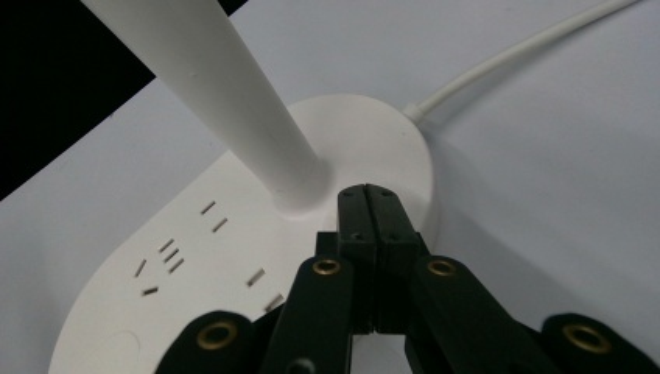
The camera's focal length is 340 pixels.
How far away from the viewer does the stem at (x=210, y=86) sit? 81 millimetres
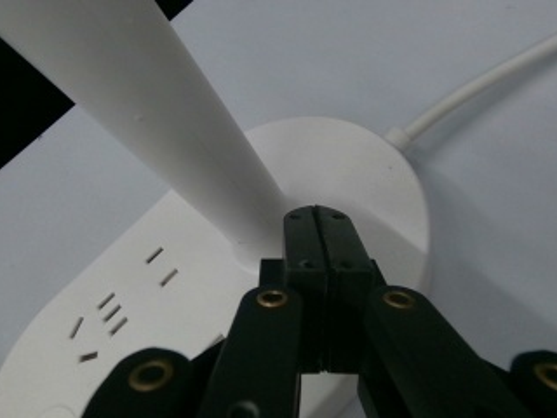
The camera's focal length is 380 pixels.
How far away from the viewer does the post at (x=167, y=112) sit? 70 millimetres
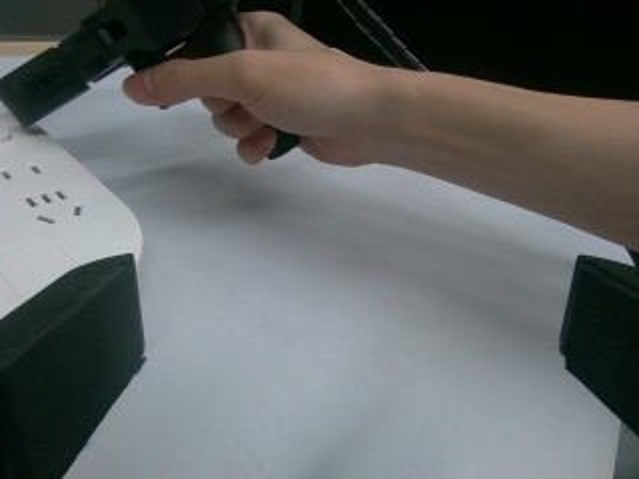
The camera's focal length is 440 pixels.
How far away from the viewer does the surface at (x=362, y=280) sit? 263 millimetres
